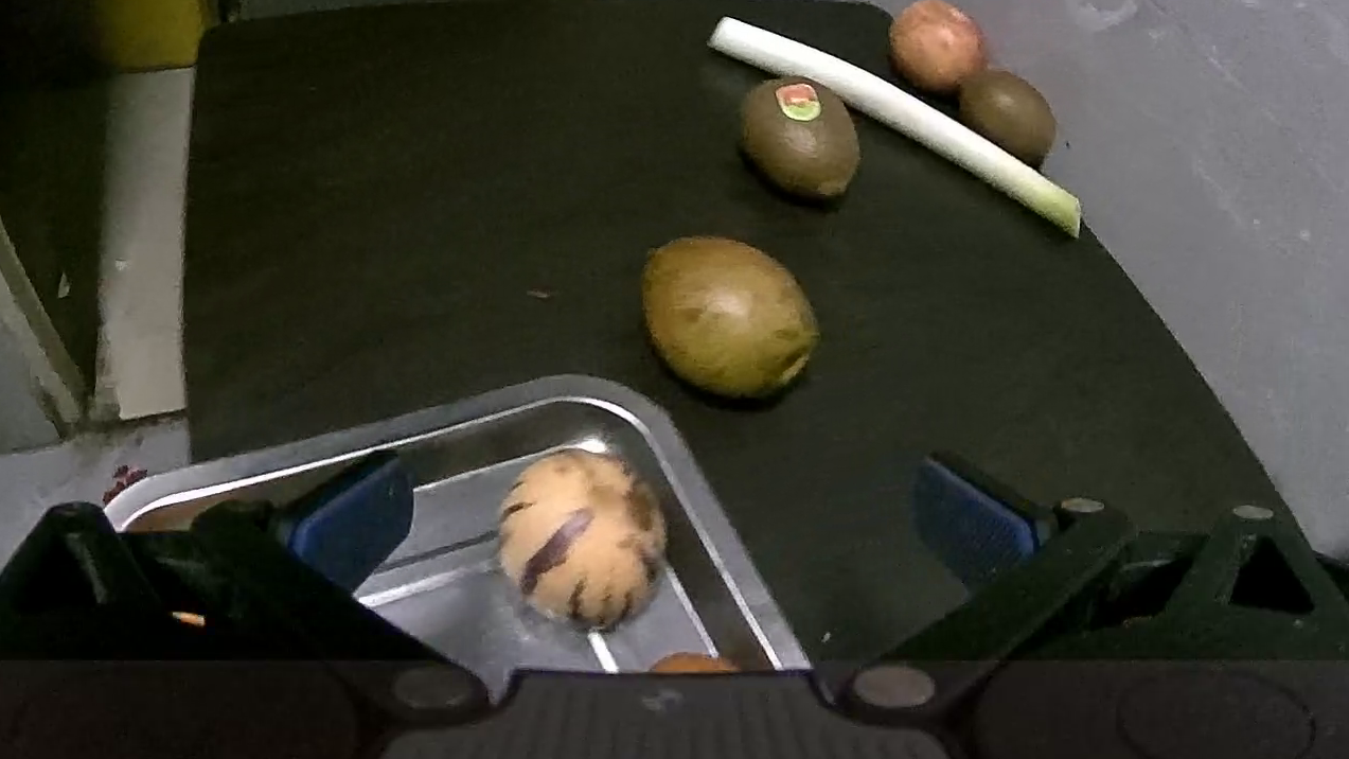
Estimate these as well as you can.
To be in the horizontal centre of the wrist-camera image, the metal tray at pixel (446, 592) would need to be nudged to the right.
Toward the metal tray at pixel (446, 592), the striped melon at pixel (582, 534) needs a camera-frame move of 5 centimetres to the left, 3 centimetres down and 2 centimetres forward.
